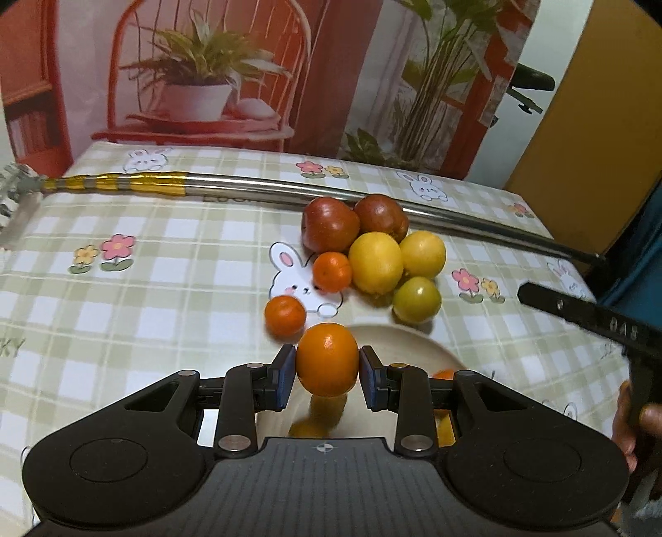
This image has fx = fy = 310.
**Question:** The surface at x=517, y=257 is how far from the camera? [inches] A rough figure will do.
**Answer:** 17 inches.

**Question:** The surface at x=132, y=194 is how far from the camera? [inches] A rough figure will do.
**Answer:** 13 inches.

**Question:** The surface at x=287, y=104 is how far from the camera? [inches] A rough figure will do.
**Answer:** 22 inches.

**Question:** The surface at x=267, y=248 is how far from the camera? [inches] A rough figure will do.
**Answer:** 12 inches.

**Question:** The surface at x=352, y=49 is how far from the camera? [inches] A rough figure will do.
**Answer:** 19 inches.

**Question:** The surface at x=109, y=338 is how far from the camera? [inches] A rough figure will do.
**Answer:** 8 inches.

